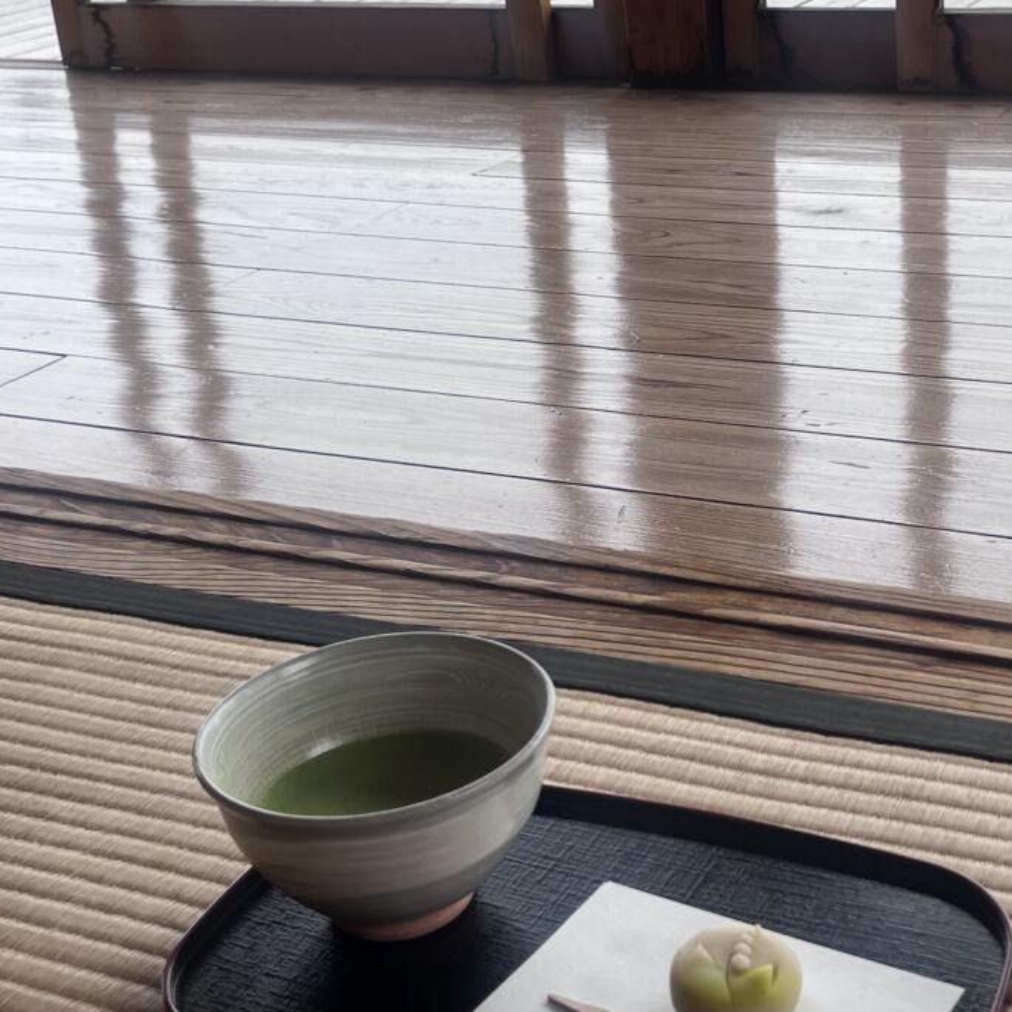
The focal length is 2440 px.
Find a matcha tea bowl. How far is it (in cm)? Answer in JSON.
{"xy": [381, 773], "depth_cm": 85.2}
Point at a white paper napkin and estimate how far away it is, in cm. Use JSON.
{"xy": [637, 983], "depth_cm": 83.1}
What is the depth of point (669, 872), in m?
0.898
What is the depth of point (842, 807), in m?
0.966
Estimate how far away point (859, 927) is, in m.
0.863
